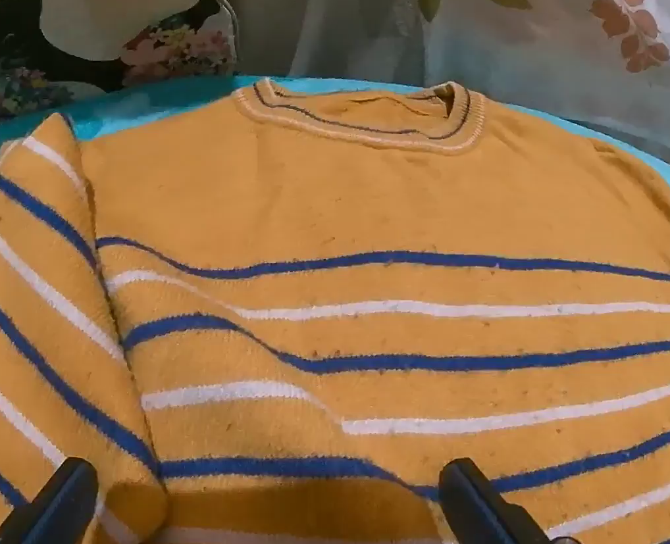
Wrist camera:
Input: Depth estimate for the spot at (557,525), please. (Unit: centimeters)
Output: The z-distance from the camera to the spot at (557,525) is 9.0 cm.
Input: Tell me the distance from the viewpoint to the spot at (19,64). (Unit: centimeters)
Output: Looking through the camera, the spot at (19,64) is about 19.2 cm away.
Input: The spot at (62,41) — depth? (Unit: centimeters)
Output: Looking through the camera, the spot at (62,41) is about 19.2 cm away.
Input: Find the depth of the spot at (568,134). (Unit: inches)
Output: Measured from the camera, the spot at (568,134) is 9.3 in away.
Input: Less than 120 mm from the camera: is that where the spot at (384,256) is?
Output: no
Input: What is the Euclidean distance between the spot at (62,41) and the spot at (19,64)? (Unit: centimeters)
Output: As the crow flies, the spot at (62,41) to the spot at (19,64) is 3.9 cm.
